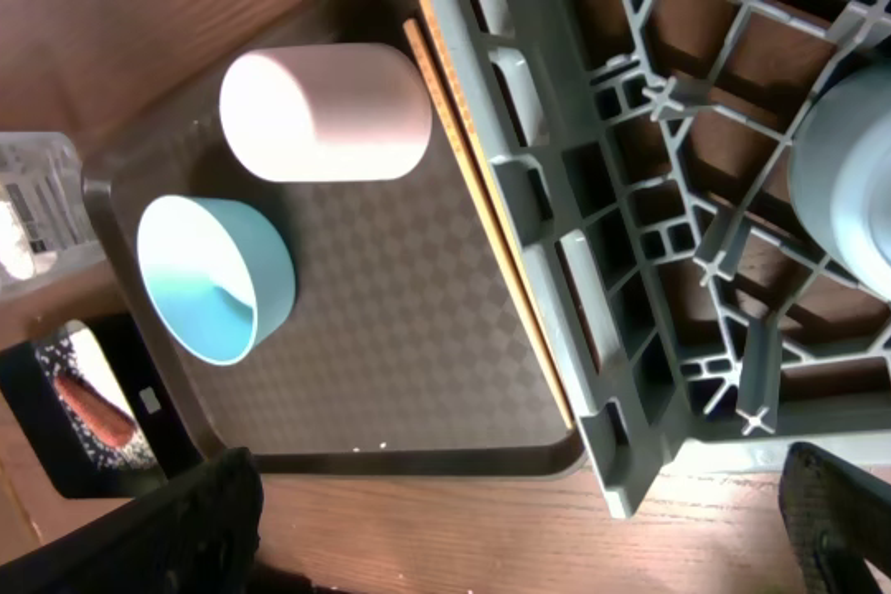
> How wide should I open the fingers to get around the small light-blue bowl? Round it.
about 5 inches
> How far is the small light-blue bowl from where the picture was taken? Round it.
about 16 inches
